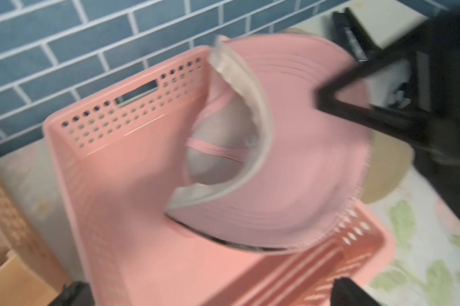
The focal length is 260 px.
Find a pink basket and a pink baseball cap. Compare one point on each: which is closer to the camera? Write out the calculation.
Pink basket: pixel (186, 294), depth ≈ 29.2 cm
Pink baseball cap: pixel (278, 159), depth ≈ 20.0 cm
Comparison: 20.0 < 29.2
Answer: pink baseball cap
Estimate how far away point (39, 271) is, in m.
0.253
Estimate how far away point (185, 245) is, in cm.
31.9
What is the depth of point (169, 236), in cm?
32.6
